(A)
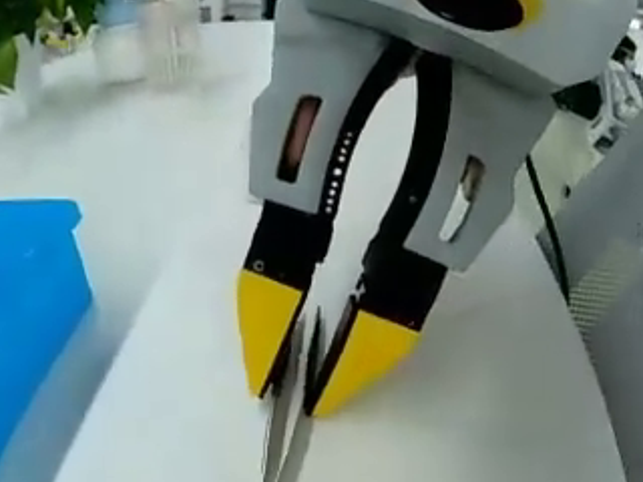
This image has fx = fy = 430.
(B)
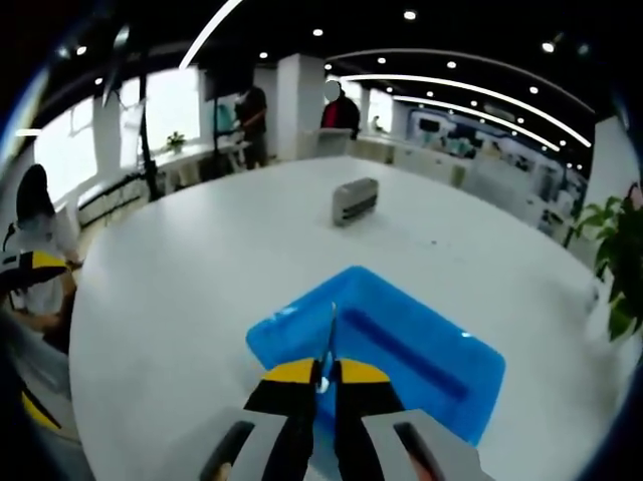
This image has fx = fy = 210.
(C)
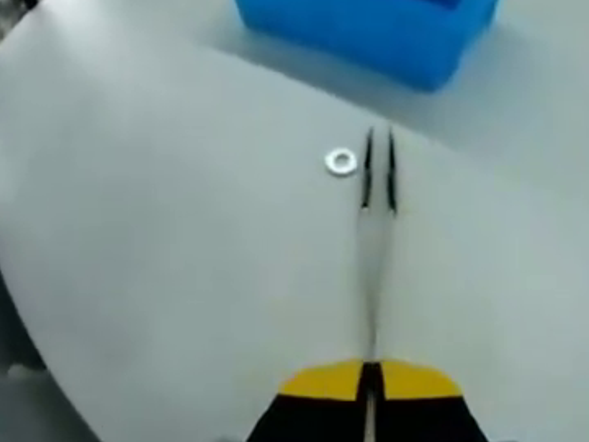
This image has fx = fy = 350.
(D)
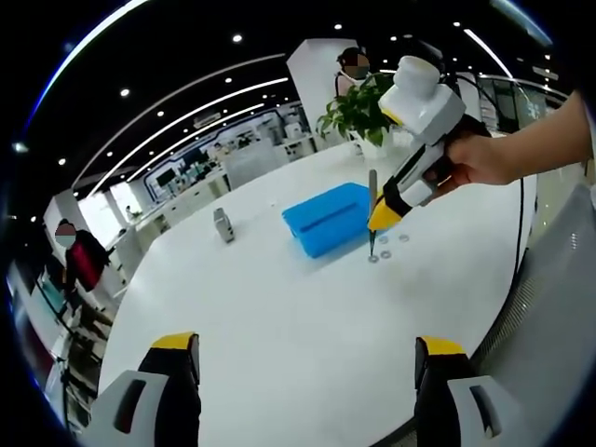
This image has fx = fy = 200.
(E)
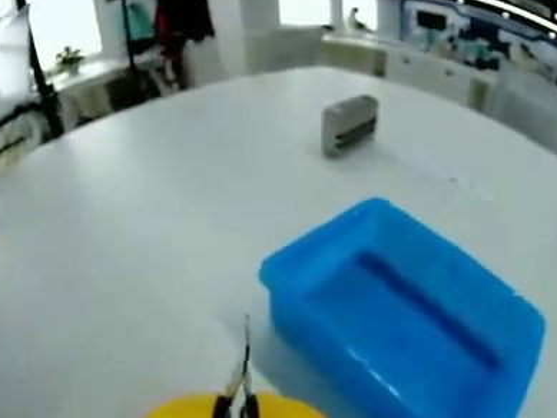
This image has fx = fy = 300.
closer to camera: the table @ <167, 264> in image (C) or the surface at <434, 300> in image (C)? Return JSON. {"value": "surface at <434, 300> in image (C)"}
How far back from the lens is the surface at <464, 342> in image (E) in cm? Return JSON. {"value_cm": 18.1}
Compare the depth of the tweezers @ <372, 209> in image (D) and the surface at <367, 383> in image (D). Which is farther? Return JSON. {"value": "tweezers @ <372, 209> in image (D)"}
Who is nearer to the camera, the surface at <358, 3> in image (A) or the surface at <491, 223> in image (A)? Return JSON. {"value": "surface at <358, 3> in image (A)"}
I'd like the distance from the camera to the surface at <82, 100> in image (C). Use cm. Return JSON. {"value_cm": 24.5}
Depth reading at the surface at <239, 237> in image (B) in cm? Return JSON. {"value_cm": 34.0}
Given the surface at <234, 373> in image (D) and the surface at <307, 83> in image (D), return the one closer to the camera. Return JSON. {"value": "surface at <234, 373> in image (D)"}
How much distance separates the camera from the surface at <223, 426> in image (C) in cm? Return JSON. {"value_cm": 13.0}
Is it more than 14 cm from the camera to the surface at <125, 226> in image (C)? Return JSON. {"value": true}
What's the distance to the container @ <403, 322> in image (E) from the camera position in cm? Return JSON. {"value_cm": 19.9}
